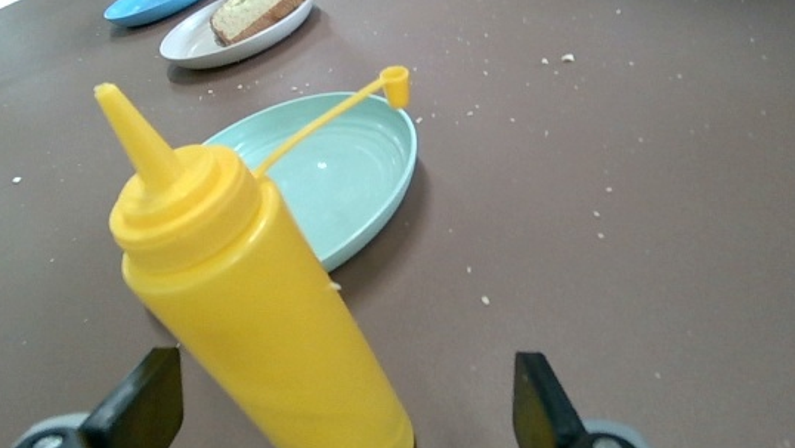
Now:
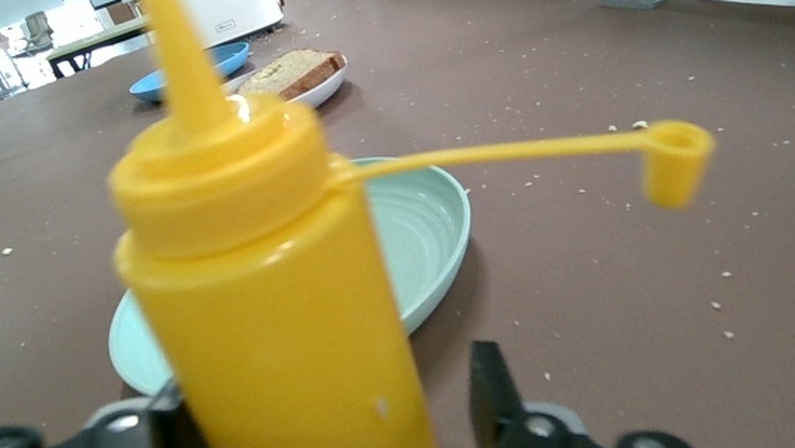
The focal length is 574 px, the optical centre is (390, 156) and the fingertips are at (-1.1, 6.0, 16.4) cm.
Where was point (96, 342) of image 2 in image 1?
[116, 257]
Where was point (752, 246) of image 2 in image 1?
[633, 167]
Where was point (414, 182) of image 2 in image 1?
[373, 113]
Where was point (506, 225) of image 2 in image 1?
[448, 150]
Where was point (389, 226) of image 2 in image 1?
[352, 154]
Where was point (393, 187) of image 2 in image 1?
[356, 117]
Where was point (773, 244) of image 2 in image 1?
[648, 165]
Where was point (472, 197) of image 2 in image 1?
[422, 126]
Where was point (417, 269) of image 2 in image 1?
[374, 189]
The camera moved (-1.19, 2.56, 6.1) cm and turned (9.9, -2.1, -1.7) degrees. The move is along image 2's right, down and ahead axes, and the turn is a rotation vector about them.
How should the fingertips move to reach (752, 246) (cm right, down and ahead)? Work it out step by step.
Same point in image 1: (633, 167)
Lens distortion: small
With the camera's turn undone = (633, 167) rotated by (-9.9, 2.1, 1.7) degrees = (661, 276)
Parallax in x = 661 - 752 = -91 px
Pixels from centre = 661 - 390 = 271 px
Depth = (focal length · move right - pixels from centre · move ahead) / parallax = (574 · (-1.19) - 271 · 6.1) / (-91) = (-683.06 - 1653.1) / (-91) = -2336.16 / (-91) = 25.7 cm
Right of the camera ≈ 16.4 cm
Down from the camera ≈ 4.1 cm
Offset = (right, down, depth) - fingertips = (16.4, 4.1, 25.7) - (-1.1, 6.0, 16.4) = (17.5, -1.9, 9.3) cm
Is that point where the fingertips would close? no
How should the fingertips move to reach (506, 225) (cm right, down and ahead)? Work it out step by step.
Same point in image 1: (448, 150)
Lens distortion: small
With the camera's turn undone = (448, 150) rotated by (-9.9, 2.1, 1.7) degrees = (469, 252)
Parallax in x = 469 - 506 = -37 px
Pixels from centre = 469 - 390 = 79 px
Depth = (focal length · move right - pixels from centre · move ahead) / parallax = (574 · (-1.19) - 79 · 6.1) / (-37) = (-683.06 - 481.9) / (-37) = -1164.96 / (-37) = 31.5 cm
Right of the camera = (x - centre x) · depth / focal length = (506 - 390) · 31.5 / 574 = 6.4 cm
Down from the camera = (y - centre y) · depth / focal length = (225 - 156) · 31.5 / 574 = 3.8 cm
Offset = (right, down, depth) - fingertips = (6.4, 3.8, 31.5) - (-1.1, 6.0, 16.4) = (7.5, -2.2, 15.1) cm
Is that point where the fingertips would close? no
